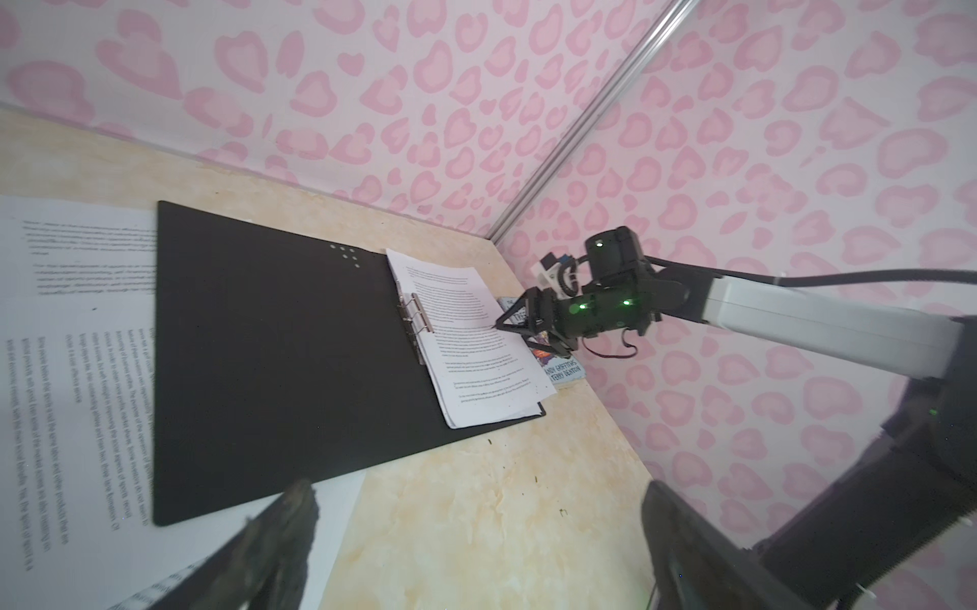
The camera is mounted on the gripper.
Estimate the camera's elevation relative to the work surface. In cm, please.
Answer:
30.9 centimeters
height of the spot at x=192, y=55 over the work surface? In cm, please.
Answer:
10.0 centimeters
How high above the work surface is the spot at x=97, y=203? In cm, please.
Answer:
0.0 centimeters
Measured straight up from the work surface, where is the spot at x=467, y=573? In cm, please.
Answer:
0.0 centimeters
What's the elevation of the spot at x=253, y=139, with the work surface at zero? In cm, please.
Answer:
3.1 centimeters
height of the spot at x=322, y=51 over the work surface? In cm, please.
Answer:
17.4 centimeters
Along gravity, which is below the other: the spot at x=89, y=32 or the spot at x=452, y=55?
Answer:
the spot at x=89, y=32
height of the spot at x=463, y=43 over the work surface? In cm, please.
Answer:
29.1 centimeters
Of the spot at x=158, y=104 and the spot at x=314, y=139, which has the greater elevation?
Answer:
the spot at x=314, y=139
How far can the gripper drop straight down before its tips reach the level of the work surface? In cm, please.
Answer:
23.2 centimeters
